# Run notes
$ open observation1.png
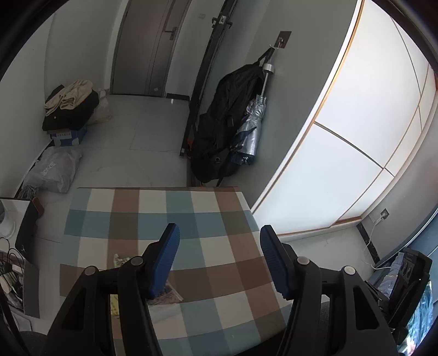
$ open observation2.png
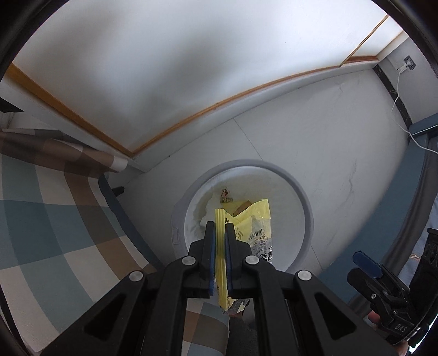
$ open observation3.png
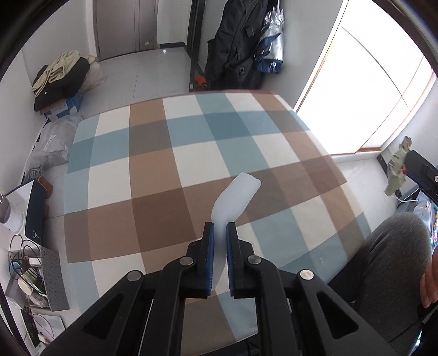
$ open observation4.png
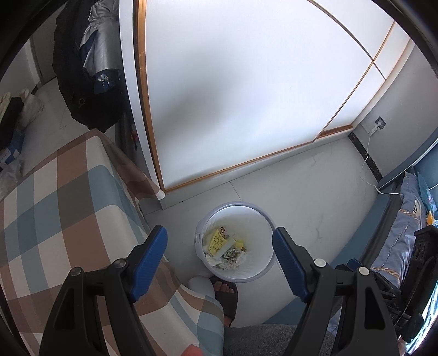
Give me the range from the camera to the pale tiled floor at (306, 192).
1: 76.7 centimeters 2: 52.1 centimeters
1
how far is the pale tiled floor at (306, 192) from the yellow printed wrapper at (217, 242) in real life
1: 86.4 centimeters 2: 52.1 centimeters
2
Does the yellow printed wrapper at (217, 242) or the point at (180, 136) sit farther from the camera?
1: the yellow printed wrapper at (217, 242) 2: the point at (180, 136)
1
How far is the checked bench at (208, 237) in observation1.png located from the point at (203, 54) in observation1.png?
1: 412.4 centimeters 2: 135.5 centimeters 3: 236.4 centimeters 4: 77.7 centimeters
3
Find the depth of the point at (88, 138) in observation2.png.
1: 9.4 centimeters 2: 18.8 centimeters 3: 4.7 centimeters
2
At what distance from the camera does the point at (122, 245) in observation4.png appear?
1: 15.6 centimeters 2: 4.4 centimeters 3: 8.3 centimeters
1
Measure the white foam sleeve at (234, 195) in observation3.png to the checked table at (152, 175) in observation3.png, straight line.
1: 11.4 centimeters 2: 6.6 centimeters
1
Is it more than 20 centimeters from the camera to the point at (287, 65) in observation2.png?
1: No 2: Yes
2
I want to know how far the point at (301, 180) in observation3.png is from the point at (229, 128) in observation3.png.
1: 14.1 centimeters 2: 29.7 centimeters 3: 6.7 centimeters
1
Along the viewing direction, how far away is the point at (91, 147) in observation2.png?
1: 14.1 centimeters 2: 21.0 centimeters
2
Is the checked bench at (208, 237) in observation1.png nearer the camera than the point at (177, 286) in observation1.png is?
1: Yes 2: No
2
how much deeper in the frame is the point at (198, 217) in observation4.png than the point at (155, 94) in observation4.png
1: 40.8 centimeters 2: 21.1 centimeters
1
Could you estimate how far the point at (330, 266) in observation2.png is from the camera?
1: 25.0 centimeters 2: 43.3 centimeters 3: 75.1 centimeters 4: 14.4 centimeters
2
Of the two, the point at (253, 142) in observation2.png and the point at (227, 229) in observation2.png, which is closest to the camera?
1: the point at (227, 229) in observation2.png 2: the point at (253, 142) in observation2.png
1
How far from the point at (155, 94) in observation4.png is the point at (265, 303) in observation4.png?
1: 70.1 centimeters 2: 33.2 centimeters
1
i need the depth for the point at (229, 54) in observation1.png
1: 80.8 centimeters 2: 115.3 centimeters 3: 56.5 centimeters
1
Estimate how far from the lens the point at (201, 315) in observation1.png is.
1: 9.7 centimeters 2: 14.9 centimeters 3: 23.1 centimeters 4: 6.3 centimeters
3
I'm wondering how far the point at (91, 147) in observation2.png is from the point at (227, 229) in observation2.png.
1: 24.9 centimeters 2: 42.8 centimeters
1
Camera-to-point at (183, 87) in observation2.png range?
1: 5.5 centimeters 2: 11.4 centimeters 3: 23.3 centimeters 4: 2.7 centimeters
3
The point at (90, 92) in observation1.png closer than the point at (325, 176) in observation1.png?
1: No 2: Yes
1
